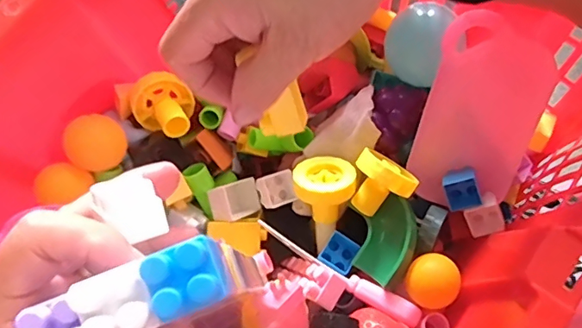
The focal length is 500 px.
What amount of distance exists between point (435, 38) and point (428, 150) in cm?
7.8

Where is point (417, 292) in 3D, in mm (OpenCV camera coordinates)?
(86, 87, 326)

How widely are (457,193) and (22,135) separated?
0.30 meters

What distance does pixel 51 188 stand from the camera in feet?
1.16

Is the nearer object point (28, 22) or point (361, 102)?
point (28, 22)

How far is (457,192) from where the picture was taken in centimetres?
35.4

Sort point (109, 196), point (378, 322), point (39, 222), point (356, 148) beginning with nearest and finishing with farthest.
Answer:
point (39, 222) < point (109, 196) < point (378, 322) < point (356, 148)

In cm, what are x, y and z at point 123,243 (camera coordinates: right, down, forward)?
(-6.3, 3.1, 20.1)

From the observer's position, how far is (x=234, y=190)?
1.298 ft

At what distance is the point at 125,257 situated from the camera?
7.82 inches

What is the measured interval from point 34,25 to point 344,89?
19.8 centimetres

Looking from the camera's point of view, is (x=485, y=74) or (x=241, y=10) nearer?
(x=241, y=10)

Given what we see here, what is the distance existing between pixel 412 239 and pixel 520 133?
105 mm

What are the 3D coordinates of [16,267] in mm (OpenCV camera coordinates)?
(-97, 37, 190)

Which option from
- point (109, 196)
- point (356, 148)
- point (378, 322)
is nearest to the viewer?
point (109, 196)

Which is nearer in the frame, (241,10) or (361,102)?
(241,10)

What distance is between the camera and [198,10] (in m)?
0.23

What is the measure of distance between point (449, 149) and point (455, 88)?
4.5cm

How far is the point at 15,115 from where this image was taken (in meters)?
0.34

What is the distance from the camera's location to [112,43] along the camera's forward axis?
37.1 cm

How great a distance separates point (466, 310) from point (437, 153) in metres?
0.11

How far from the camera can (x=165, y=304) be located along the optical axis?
6.51 inches

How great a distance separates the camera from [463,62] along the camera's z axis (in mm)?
323
